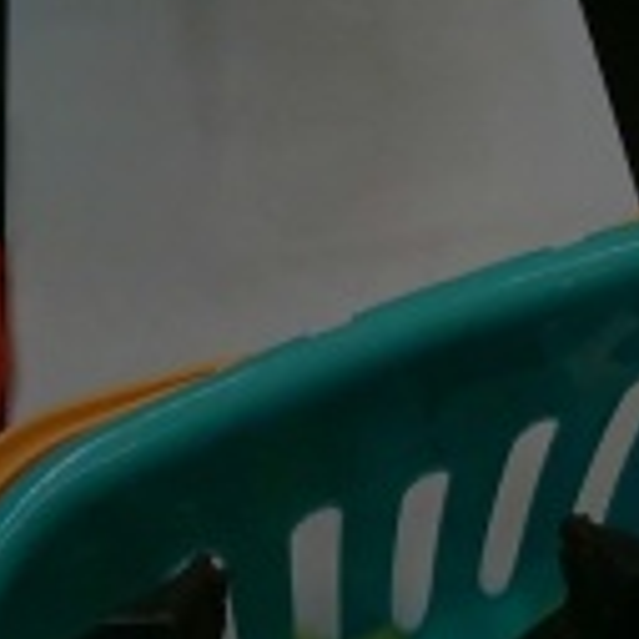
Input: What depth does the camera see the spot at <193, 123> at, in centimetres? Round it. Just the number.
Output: 38
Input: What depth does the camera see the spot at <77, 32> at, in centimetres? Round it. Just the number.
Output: 39
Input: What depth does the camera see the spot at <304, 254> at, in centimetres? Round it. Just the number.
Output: 35
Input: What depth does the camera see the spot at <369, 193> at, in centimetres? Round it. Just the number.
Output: 36
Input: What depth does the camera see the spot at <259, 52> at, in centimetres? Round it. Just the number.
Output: 39
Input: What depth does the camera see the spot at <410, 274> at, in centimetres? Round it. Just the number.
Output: 35
